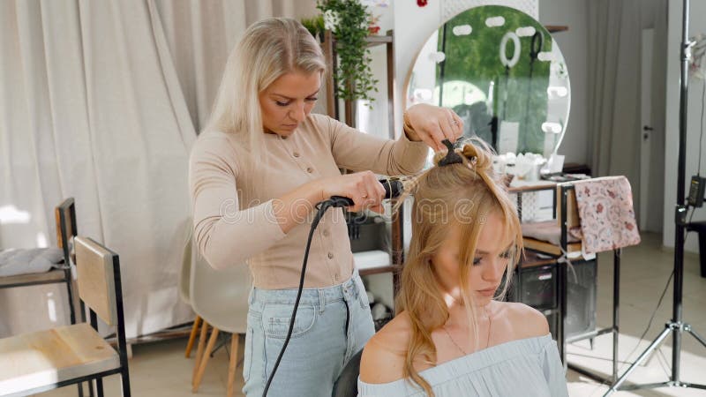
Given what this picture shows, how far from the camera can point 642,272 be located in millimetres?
4180

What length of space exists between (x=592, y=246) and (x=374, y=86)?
1.23 metres

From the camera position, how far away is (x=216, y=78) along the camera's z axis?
3.07m

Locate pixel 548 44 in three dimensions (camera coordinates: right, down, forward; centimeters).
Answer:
(105, -83, 313)

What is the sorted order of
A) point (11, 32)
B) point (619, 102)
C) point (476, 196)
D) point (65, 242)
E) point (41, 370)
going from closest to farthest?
point (476, 196)
point (41, 370)
point (65, 242)
point (11, 32)
point (619, 102)

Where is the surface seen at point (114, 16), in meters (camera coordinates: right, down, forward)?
(-1.14, -0.87, 2.78)

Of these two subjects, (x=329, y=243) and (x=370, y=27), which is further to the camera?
(x=370, y=27)

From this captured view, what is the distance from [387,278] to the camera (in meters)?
2.78

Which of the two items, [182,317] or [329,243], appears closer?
[329,243]

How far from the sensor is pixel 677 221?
7.82 ft

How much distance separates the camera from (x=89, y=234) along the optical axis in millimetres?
2885

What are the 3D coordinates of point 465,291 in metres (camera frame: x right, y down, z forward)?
(0.22, 0.18, 1.15)

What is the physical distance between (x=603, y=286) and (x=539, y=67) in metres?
1.67

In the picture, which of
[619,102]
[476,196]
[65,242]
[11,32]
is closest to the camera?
[476,196]

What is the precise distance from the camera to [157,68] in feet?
9.46

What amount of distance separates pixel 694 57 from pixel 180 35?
12.2 ft

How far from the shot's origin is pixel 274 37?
107 centimetres

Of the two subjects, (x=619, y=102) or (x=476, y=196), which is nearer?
(x=476, y=196)

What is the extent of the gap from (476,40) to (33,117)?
2.17 metres

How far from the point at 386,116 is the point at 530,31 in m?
0.91

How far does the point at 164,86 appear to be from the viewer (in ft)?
9.55

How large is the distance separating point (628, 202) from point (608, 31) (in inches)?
134

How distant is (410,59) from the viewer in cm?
287
